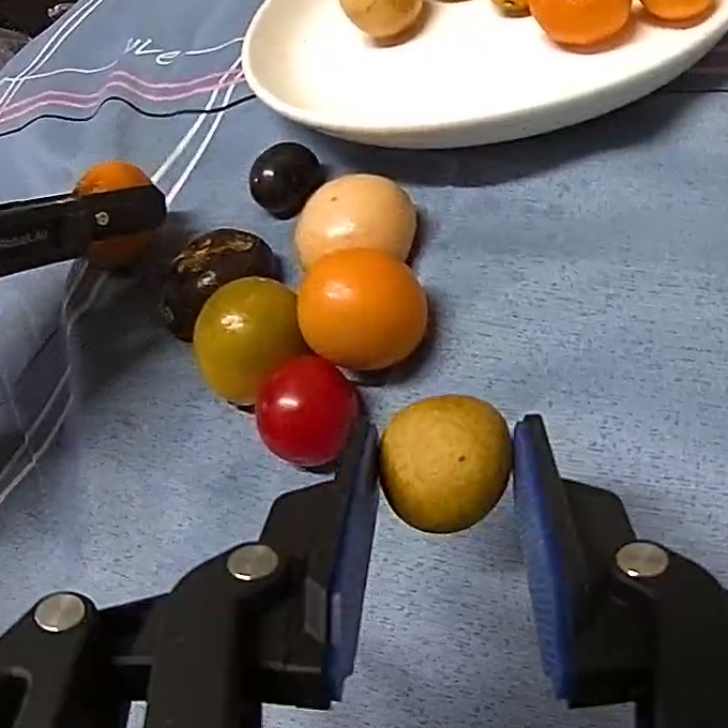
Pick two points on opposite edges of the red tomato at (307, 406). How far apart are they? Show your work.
Real span ≈ 3.1 cm
Edges: (278, 458), (332, 365)
Apparent span = √((332 - 278)² + (458 - 365)²) = 108 px
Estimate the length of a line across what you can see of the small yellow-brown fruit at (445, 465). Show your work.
Real span ≈ 2.6 cm
Edges: (445, 394), (445, 534)
Apparent span = 534 - 394 = 140 px
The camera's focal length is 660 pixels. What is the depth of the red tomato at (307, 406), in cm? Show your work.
Depth = focal length · real span / apparent span = 660 · 3.1 / 108 = 18.9 cm
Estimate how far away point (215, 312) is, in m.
0.202
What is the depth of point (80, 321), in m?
0.269
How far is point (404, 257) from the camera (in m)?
0.226
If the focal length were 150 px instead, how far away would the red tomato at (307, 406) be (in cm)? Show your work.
Depth = focal length · real span / apparent span = 150 · 3.1 / 108 = 4.3 cm
